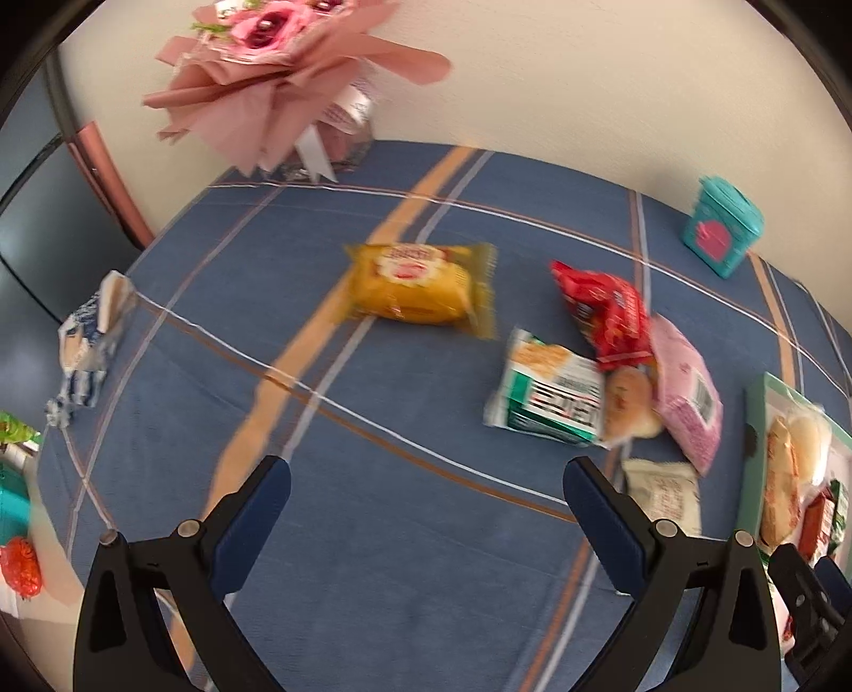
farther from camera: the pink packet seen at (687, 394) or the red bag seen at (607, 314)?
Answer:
red bag
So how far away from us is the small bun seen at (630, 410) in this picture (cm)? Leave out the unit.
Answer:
15.8
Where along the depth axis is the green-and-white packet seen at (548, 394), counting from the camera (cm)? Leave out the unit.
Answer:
17.1
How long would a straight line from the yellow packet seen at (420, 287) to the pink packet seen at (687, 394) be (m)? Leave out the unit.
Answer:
0.164
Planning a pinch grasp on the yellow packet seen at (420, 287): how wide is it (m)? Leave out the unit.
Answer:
0.054
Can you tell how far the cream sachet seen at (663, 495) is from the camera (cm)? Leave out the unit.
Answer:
14.1
